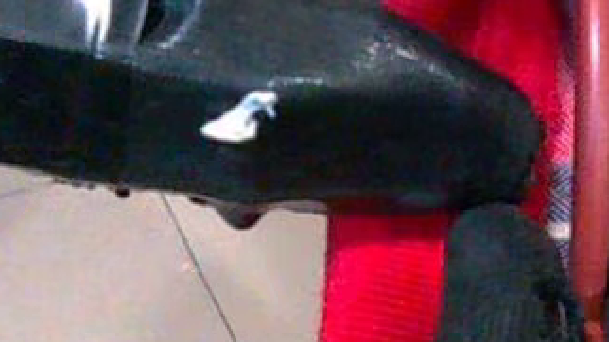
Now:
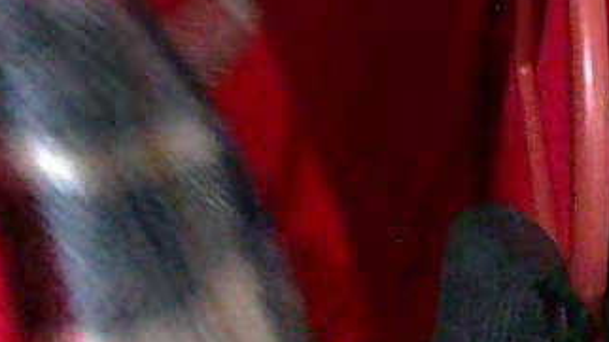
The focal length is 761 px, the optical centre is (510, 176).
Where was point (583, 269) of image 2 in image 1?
on the gripper
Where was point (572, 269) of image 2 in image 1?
on the gripper
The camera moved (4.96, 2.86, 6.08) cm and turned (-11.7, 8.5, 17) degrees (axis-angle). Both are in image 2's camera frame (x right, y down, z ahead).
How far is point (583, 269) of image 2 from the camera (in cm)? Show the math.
Same point in image 1: it moves with the camera, so can't triangulate
Estimated depth ≈ 8.4 cm
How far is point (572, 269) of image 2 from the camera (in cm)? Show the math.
Same point in image 1: it moves with the camera, so can't triangulate
Estimated depth ≈ 8.5 cm
